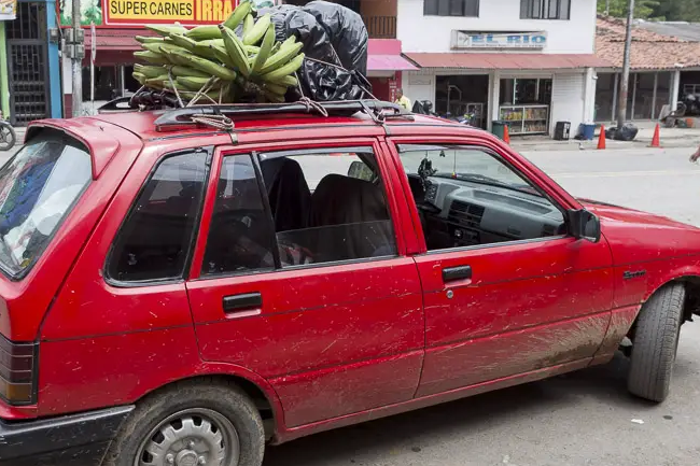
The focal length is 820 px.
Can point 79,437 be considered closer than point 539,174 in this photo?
Yes

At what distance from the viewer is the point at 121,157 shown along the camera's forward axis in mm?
3019

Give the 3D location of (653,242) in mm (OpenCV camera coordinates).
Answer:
(1594, 51, 4322)

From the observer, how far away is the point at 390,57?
2618cm

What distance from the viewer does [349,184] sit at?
3.86 m

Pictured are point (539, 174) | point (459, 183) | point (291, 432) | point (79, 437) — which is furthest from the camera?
point (459, 183)

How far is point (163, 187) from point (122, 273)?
1.15 feet

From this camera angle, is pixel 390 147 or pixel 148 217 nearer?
pixel 148 217

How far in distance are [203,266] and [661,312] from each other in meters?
2.59

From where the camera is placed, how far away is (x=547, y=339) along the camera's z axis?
4051 mm

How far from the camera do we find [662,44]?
116 ft

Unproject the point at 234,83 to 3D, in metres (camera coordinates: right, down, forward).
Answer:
(-0.52, -0.67, 3.68)

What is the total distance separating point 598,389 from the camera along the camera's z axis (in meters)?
4.76

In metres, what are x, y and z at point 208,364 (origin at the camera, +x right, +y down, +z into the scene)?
(-0.52, 0.49, 3.04)

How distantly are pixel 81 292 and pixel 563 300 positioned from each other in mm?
2311

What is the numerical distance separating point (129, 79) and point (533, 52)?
1383 cm

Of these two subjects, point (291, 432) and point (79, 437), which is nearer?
point (79, 437)

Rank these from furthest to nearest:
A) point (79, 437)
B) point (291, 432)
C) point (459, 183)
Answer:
point (459, 183)
point (291, 432)
point (79, 437)

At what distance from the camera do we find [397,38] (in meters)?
26.7

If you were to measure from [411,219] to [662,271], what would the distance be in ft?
5.33

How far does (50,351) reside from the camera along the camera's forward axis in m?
2.77

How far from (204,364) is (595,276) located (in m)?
2.08

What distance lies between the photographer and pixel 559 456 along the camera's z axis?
12.8ft
